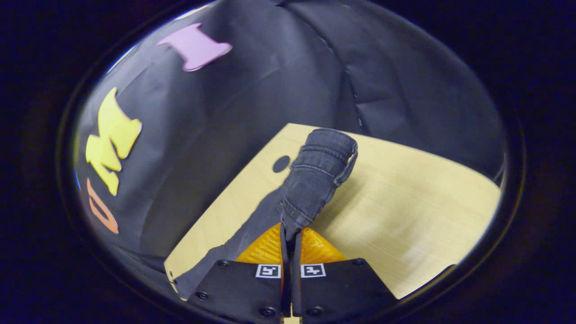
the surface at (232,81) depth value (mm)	360
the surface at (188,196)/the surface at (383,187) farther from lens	surface at (188,196)
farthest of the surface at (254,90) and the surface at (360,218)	surface at (254,90)
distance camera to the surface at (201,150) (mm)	400
